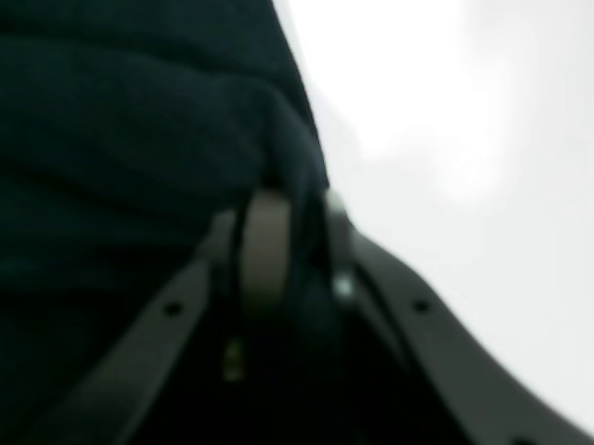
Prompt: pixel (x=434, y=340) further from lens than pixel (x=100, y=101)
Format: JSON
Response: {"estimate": false}

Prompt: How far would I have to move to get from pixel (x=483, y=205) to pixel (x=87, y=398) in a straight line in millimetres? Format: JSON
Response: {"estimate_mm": 106}

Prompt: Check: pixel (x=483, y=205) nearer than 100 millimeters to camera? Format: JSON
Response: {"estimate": false}

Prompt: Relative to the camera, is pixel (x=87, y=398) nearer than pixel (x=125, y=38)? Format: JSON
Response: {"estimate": true}

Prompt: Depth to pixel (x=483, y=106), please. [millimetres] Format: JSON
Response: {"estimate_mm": 138}

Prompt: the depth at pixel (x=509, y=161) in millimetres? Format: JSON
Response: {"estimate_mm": 136}

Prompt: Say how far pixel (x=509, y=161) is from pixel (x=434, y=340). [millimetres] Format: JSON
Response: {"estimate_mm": 78}

